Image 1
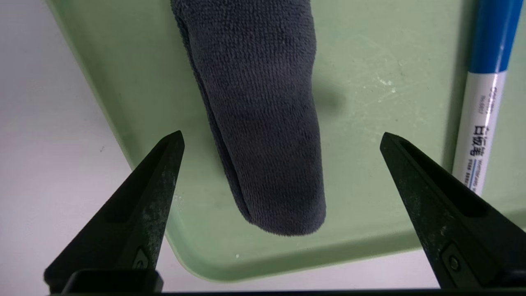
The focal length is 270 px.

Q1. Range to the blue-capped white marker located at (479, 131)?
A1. 145 mm.

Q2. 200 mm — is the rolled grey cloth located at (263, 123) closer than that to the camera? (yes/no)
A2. Yes.

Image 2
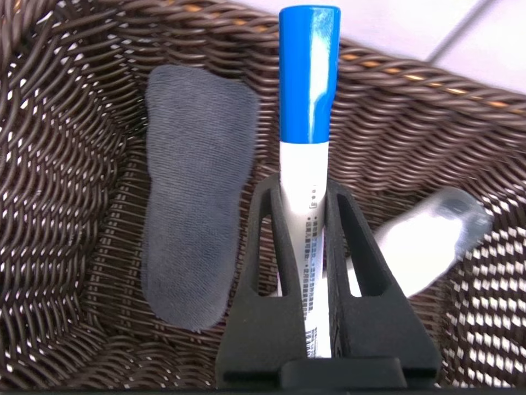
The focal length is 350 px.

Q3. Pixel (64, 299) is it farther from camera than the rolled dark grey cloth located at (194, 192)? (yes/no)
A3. Yes.

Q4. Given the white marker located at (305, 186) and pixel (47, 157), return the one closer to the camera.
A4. The white marker located at (305, 186).

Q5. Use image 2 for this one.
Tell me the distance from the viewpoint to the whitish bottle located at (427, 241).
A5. 211 mm.

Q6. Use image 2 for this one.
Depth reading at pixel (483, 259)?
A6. 220 mm.

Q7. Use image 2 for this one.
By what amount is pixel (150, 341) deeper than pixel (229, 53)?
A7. 47 mm.

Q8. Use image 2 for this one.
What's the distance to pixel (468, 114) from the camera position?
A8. 163 mm.

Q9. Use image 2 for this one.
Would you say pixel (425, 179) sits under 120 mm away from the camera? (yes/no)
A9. No.

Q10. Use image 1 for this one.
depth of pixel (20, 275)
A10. 203 mm.

